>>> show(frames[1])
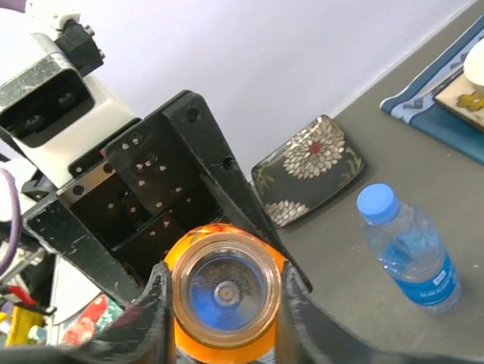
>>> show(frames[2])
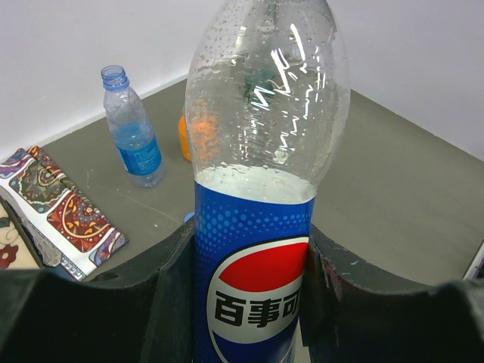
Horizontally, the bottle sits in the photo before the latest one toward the right.
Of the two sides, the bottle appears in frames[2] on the left.
